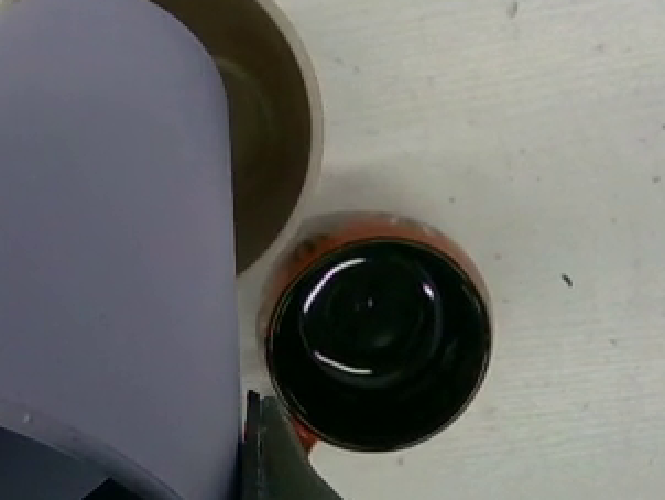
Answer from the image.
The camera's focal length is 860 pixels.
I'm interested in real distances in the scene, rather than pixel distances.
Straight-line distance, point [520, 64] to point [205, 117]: nineteen centimetres.
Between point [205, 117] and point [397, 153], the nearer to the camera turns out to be point [205, 117].
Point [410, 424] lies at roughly twenty-nine centimetres from the camera.
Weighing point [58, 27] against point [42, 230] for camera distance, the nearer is point [42, 230].
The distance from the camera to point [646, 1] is thirty-two centimetres.
